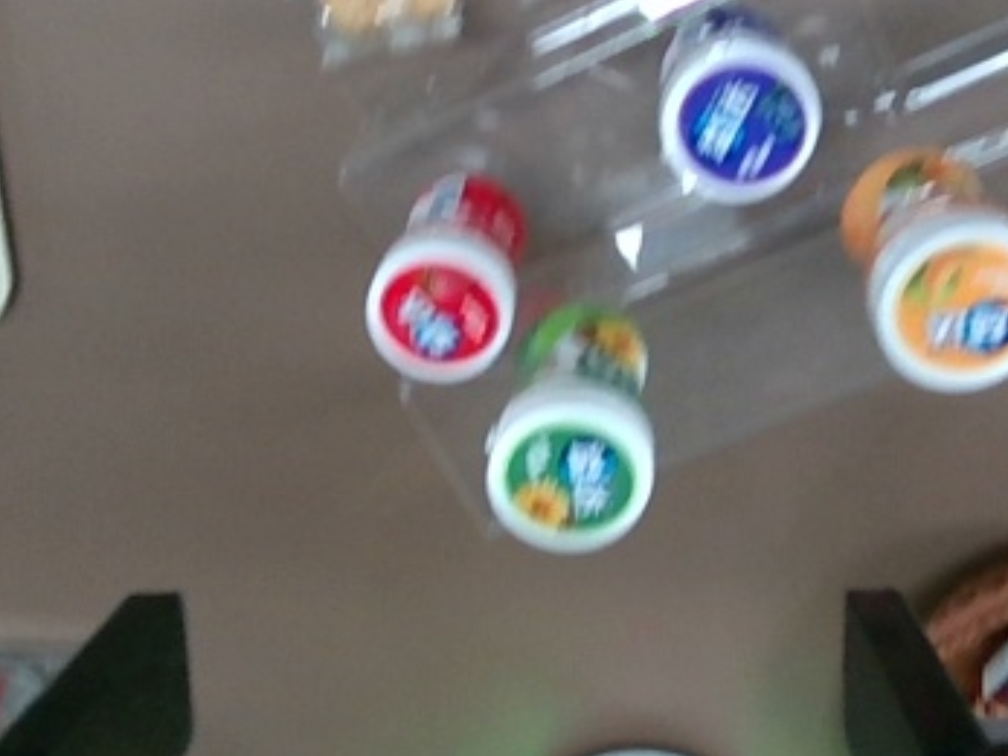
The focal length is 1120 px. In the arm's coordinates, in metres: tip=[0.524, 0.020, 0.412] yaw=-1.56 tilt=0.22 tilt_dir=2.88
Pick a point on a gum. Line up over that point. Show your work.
Gum: at (573, 455)
Spot straight below the gripper: (629, 39)
Error right in the picture ≈ -0.012 m
Error up in the picture ≈ -0.093 m
Picture right, in the arm's axes = (cos(yaw), sin(yaw)) = (cos(-1.56), sin(-1.56)) = (0.011, -1.000)
Picture up, in the arm's axes = (-sin(yaw), cos(yaw)) = (1.000, 0.011)
Move = error right × picture right + error up × picture up = -0.012 × (0.011, -1.000) + (-0.093) × (1.000, 0.011) = (-0.093, 0.011) m
Target = tip + move = (0.524, 0.020) + (-0.093, 0.011) = (0.431, 0.031) m
Length of the move = √((-0.093)² + 0.011²) = 0.094 m
Lined up before moving (within 0.02 m)? 0.094 ≥ 0.02, so no
